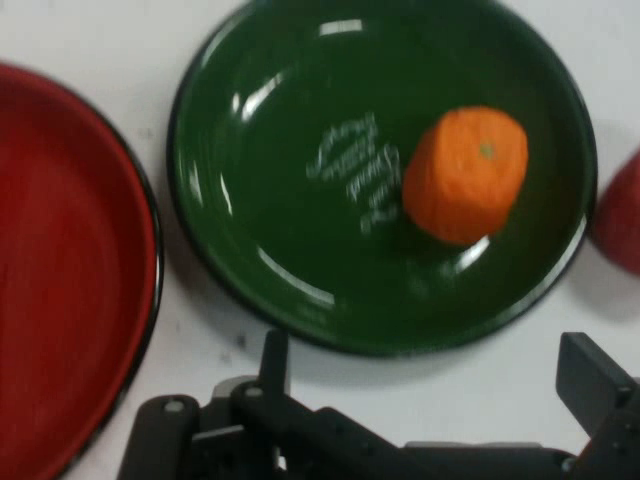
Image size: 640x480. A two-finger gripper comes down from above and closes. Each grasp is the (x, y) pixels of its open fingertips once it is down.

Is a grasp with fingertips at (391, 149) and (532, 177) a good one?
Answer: Yes

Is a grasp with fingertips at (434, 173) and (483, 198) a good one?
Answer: No

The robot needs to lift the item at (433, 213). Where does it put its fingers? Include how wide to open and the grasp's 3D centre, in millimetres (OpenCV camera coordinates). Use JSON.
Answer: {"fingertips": [[393, 145], [526, 227]], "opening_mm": 80, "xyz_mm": [72, -28, 316]}

